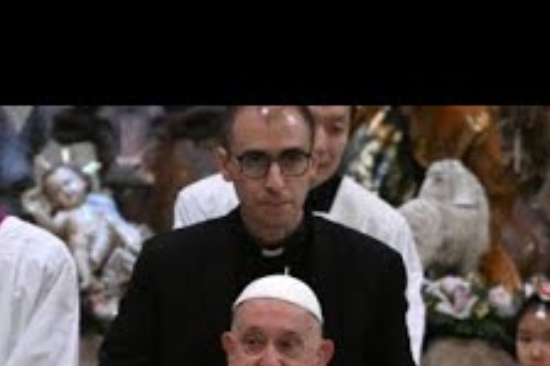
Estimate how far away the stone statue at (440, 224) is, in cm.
1923.4
